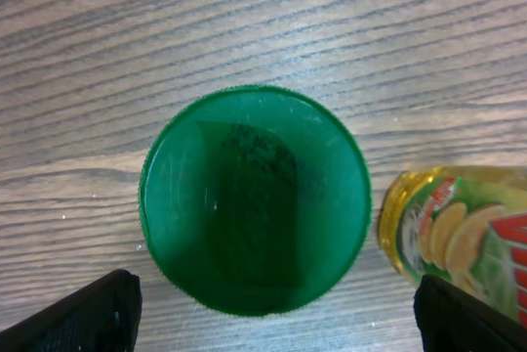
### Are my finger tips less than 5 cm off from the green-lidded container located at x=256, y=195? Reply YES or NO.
YES

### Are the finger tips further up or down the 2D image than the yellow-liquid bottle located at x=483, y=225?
down

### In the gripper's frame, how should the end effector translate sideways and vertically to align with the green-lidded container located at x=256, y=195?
0.4 cm to the left, 2.9 cm up

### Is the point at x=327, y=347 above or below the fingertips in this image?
below

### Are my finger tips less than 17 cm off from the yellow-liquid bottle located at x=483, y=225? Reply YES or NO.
YES

